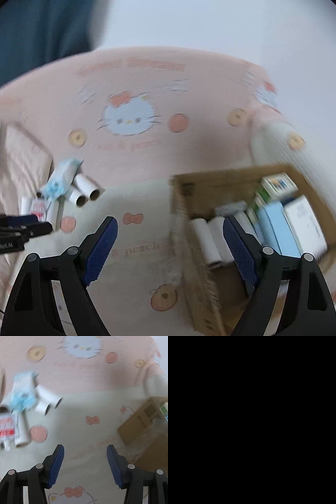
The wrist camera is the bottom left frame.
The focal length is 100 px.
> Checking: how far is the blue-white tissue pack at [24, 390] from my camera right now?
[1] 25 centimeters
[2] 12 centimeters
1
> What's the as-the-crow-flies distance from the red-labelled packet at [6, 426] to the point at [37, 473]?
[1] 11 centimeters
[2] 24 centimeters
2
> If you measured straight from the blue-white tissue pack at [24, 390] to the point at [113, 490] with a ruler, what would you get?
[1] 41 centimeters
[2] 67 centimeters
1
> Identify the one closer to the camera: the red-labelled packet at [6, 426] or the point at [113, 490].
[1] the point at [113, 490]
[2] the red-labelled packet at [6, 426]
2
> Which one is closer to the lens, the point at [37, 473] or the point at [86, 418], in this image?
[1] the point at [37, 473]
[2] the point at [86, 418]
1
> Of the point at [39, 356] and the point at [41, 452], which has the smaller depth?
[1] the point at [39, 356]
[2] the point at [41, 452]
2
